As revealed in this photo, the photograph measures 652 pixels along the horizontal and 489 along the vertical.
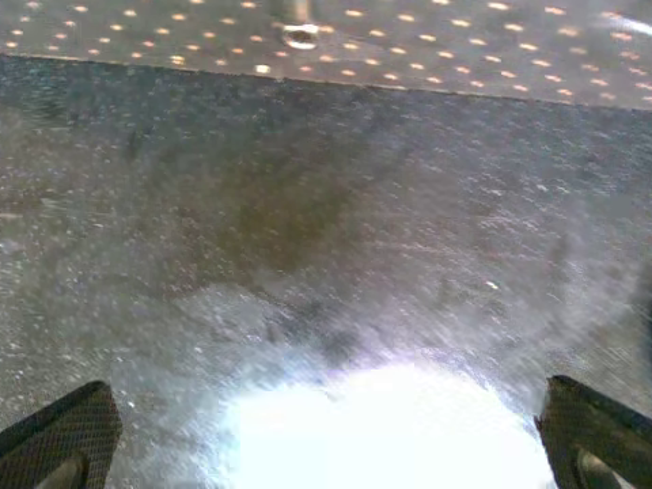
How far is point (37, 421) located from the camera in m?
0.078

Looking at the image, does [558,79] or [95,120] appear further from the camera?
[95,120]

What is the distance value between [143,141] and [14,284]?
11.9cm

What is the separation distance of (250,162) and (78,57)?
0.434 ft

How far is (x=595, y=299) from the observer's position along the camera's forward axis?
10.44 inches

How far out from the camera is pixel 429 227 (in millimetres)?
270

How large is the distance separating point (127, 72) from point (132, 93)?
15 mm

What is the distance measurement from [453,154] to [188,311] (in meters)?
0.189

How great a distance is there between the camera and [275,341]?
0.864ft

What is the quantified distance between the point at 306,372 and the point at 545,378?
141 mm

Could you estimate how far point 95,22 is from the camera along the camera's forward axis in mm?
241

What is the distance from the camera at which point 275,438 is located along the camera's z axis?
0.258 metres

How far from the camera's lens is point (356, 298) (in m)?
0.266

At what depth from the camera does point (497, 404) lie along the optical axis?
26.0 centimetres

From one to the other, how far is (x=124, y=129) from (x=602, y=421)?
0.287 m

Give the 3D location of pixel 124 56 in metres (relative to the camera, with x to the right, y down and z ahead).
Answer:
(-0.126, -0.118, 0.272)

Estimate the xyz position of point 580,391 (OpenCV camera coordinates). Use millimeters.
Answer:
(48, 28, 83)

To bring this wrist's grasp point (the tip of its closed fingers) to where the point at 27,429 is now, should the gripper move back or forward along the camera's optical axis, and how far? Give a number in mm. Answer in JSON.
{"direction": "back", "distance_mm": 21}

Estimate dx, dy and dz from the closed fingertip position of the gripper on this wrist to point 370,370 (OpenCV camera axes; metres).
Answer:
(0.028, 0.039, 0.165)

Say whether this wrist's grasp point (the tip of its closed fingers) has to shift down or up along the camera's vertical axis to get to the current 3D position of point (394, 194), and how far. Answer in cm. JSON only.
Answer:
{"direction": "up", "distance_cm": 6.6}

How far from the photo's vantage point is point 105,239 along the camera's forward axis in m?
0.270

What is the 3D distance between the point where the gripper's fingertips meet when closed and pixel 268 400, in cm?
17.6

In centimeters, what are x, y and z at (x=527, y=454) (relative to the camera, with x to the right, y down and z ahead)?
(11.8, 12.3, 25.7)
